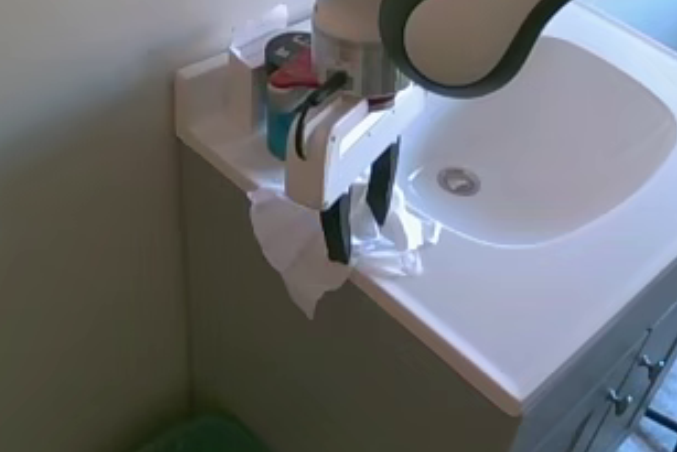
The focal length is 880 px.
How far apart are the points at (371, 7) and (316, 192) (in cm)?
14.7
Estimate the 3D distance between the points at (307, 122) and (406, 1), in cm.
14.0
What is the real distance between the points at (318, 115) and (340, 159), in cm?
4.5
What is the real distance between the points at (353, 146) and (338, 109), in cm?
4.1
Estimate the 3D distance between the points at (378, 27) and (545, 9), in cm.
15.9
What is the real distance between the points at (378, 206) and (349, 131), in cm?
15.8
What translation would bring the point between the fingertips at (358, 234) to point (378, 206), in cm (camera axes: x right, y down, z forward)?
1.8, -2.7, 1.7
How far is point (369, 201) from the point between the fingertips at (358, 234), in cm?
3.8
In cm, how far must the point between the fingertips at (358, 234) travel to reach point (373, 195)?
4.2
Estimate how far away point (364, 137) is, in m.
0.721
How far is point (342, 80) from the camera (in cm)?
68.1
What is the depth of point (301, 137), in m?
0.653
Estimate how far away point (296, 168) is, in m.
0.676
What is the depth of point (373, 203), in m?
0.842
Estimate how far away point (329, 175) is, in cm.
68.1
